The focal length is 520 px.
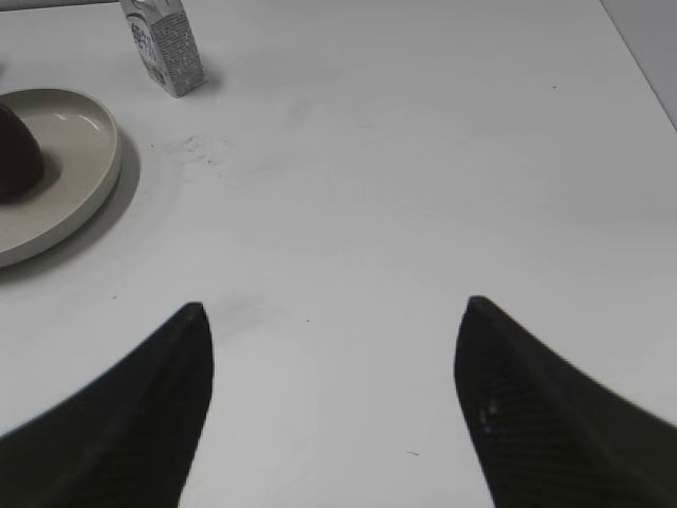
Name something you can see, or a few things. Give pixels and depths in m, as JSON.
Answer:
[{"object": "plate", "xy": [86, 170], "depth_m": 0.492}, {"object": "apple", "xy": [16, 159], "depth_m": 0.452}]

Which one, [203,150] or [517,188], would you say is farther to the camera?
[203,150]

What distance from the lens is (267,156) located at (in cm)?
49.5

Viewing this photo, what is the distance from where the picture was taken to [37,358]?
38.9 cm

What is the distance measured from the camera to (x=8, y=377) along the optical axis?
38.2 centimetres

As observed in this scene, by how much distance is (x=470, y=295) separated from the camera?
0.384m

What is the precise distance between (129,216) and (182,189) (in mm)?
51

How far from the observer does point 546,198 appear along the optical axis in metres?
0.434

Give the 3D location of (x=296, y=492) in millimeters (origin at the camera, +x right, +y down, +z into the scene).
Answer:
(-27, 156, 315)

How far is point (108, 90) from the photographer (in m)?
0.578

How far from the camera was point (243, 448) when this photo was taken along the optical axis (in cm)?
33.5

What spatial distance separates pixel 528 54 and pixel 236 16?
34.8cm

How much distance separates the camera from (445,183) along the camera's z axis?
45.4 cm

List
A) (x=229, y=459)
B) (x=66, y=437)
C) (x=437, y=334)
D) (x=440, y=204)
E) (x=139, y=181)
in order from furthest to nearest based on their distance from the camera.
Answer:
(x=139, y=181) → (x=440, y=204) → (x=437, y=334) → (x=229, y=459) → (x=66, y=437)

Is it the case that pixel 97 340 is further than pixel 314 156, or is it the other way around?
pixel 314 156

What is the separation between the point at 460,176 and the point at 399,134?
0.077 meters

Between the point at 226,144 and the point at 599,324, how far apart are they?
14.11 inches

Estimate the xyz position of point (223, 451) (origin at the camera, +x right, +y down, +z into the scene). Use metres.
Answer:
(-0.075, 0.139, 0.335)
